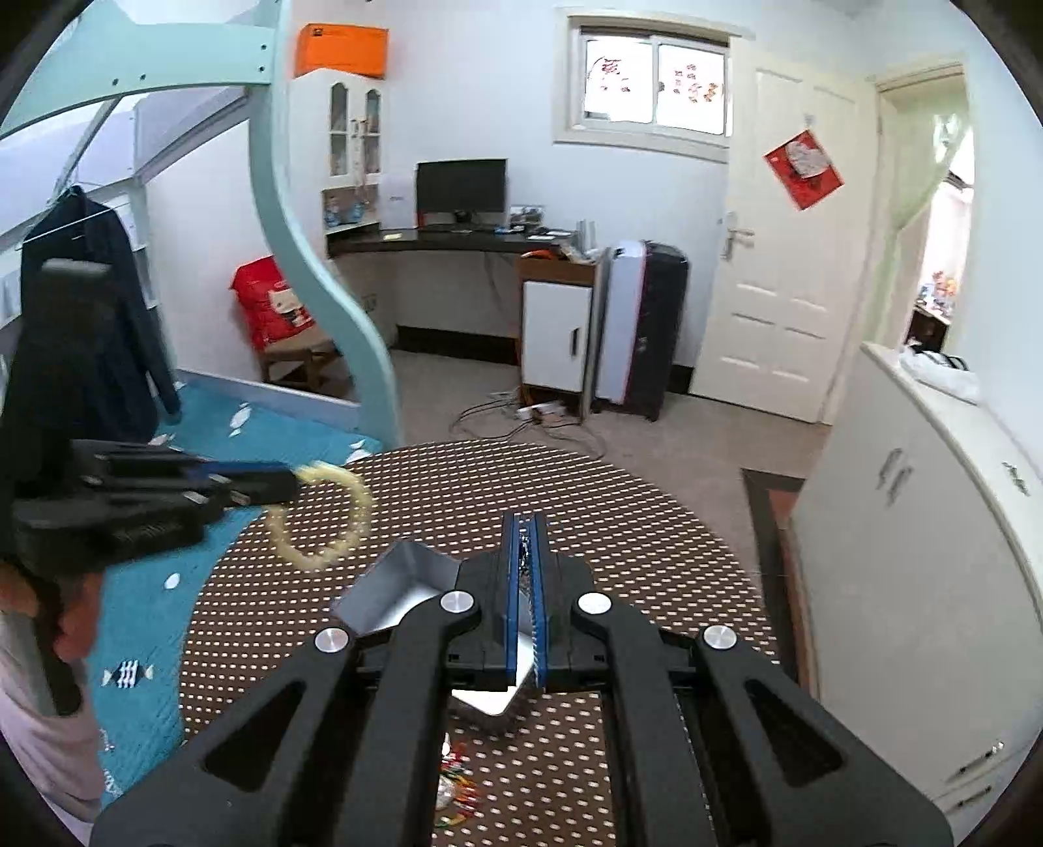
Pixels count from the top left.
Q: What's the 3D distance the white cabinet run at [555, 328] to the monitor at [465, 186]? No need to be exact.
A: About 1.0 meters, straight-line.
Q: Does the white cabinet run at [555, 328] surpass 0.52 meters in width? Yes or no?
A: No
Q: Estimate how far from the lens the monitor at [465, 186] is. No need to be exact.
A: Around 1.9 meters.
